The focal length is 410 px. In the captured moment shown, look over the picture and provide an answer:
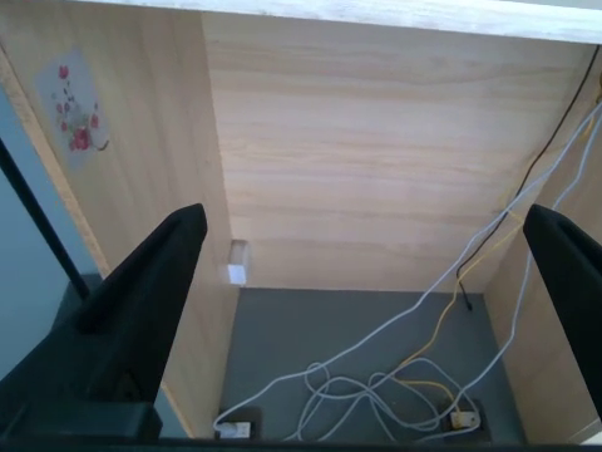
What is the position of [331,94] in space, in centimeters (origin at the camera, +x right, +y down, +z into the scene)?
(6.3, -25.6, 84.1)

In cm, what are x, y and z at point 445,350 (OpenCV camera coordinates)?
(41.2, 35.7, 115.8)

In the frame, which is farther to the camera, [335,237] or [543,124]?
[335,237]

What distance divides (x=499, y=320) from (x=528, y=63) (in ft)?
2.351

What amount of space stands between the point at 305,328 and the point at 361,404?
256 mm

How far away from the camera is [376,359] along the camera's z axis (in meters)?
1.141

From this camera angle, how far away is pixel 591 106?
0.811 metres

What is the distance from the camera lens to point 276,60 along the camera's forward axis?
795 millimetres

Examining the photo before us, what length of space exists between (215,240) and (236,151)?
0.198 m

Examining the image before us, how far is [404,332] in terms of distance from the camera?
3.915 ft

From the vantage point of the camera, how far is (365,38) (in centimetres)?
76.3

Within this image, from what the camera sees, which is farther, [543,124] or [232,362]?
[232,362]

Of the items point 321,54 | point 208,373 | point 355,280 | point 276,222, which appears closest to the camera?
point 321,54

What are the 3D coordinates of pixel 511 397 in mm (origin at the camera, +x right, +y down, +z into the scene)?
(570, 466, 1089)

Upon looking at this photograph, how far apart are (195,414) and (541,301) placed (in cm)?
82.6

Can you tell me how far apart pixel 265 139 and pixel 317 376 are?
2.058 feet

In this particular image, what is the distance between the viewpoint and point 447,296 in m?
1.266

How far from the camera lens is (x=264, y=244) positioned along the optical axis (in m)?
1.144

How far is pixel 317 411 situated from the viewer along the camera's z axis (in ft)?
3.483

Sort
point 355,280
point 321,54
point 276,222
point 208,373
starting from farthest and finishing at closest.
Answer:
point 355,280, point 276,222, point 208,373, point 321,54

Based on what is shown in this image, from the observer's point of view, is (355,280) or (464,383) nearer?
(464,383)

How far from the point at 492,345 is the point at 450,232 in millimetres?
368

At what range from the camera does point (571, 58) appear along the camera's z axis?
0.770 metres
